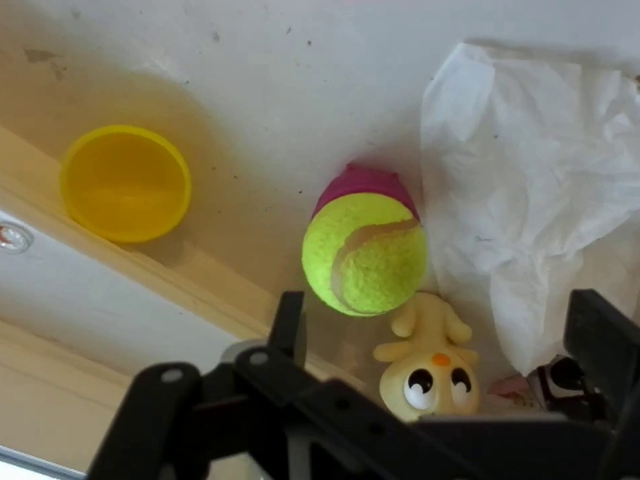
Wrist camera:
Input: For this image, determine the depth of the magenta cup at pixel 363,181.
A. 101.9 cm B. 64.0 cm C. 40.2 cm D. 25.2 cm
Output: D
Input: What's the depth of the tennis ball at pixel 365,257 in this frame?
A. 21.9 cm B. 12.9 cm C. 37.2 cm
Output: A
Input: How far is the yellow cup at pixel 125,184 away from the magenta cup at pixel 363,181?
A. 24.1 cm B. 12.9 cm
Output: B
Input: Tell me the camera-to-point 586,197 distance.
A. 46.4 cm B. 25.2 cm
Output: B
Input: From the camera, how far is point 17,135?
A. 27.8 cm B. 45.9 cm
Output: A
